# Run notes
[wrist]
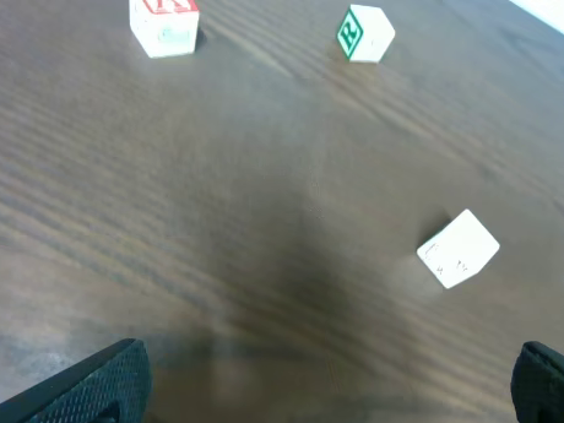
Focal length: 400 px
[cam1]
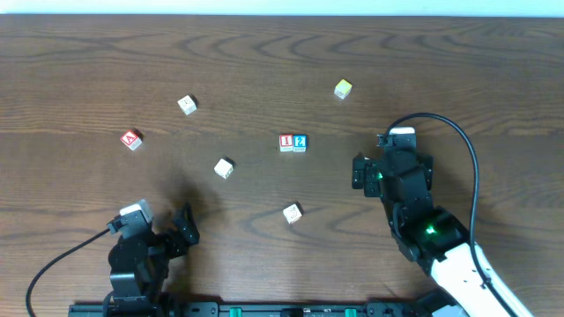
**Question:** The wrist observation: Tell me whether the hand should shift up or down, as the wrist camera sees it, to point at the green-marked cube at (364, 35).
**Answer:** It's up.

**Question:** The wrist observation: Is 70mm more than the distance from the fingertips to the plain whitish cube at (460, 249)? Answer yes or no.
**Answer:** No.

